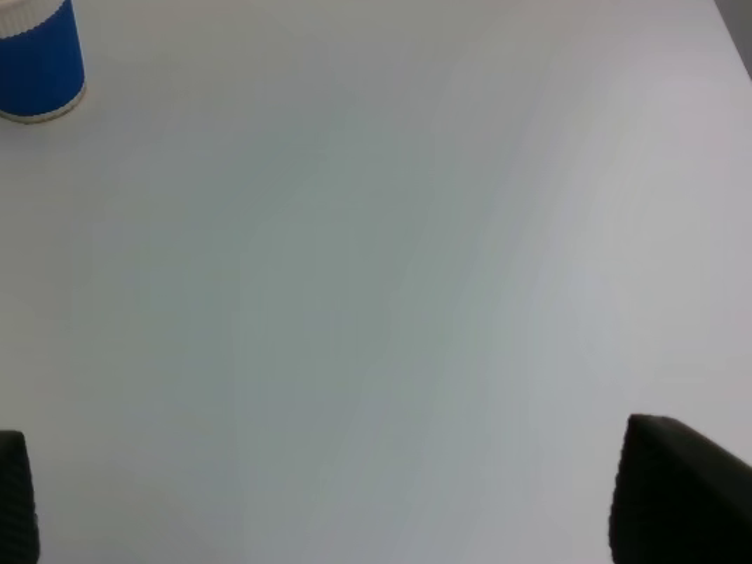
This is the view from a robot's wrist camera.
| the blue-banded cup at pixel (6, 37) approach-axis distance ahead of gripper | 34.6 centimeters |
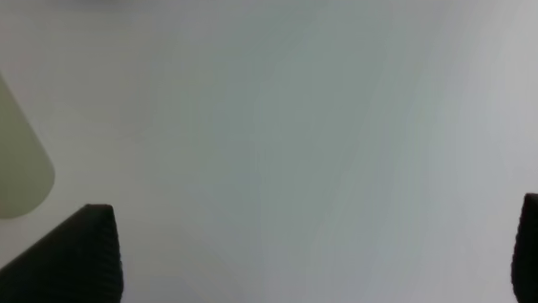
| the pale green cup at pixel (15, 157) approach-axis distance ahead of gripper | 20.8 centimeters |
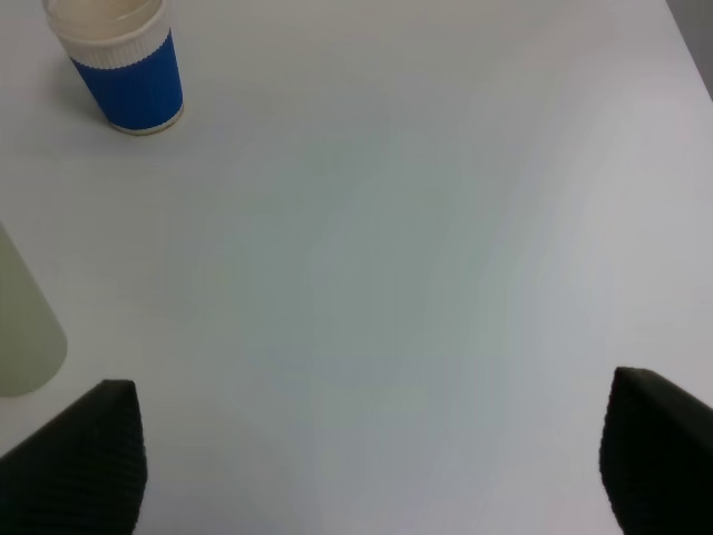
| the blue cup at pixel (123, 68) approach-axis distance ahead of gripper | 34.7 centimeters |
